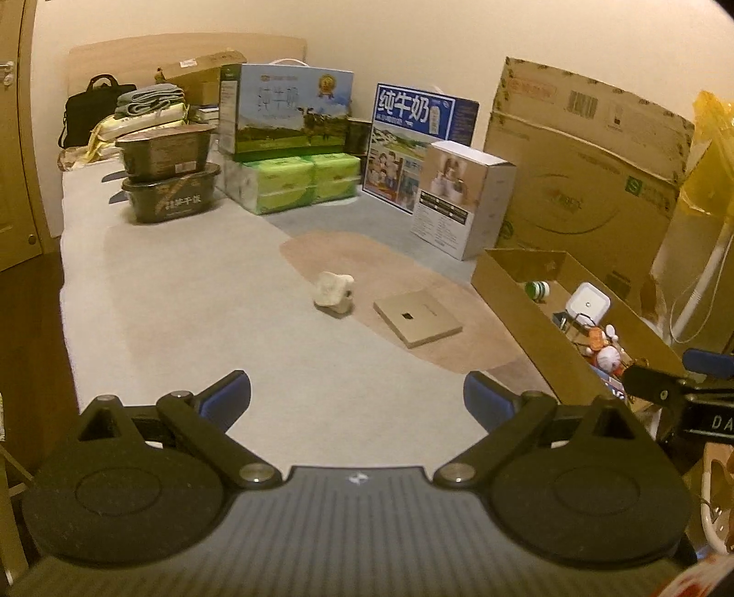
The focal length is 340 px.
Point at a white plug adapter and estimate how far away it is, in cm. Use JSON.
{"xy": [334, 292], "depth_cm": 41.4}
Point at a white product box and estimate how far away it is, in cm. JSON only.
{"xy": [461, 202], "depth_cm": 55.6}
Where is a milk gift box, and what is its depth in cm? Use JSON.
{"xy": [287, 115], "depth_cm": 62.3}
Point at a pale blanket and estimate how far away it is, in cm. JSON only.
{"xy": [183, 299], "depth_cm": 40.7}
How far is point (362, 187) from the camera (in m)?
0.838
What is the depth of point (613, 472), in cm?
4.8
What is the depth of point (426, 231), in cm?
63.5
